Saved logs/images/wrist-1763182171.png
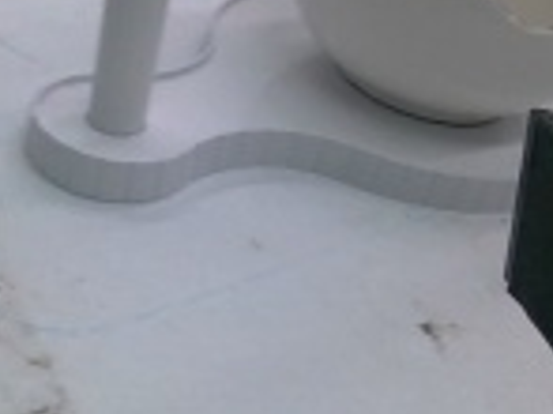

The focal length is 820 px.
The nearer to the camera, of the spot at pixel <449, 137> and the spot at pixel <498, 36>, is the spot at pixel <498, 36>.
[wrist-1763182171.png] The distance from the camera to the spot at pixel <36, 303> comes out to 21.7 cm.
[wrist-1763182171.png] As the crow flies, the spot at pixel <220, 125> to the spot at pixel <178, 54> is 5.6 cm.
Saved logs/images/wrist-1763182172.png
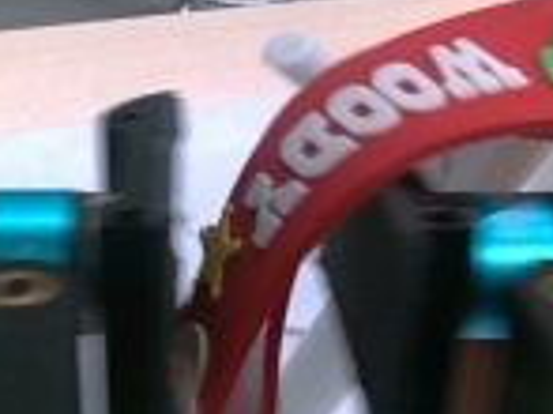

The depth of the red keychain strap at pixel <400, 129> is 8.7 cm.
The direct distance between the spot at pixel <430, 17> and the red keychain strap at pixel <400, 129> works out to 38.5 cm.
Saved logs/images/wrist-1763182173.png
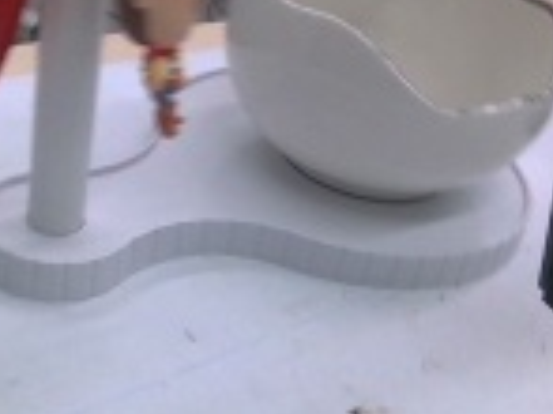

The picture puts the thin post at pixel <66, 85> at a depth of 25.1 cm.
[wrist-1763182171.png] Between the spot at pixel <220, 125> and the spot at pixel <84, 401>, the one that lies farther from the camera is the spot at pixel <220, 125>.
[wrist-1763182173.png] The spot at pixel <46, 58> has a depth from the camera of 24.8 cm.
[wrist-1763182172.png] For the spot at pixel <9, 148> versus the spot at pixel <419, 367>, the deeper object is the spot at pixel <9, 148>.
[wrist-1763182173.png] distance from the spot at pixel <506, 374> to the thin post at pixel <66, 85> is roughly 17.6 cm
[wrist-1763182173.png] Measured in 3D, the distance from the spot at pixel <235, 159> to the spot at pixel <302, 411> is 12.7 cm.
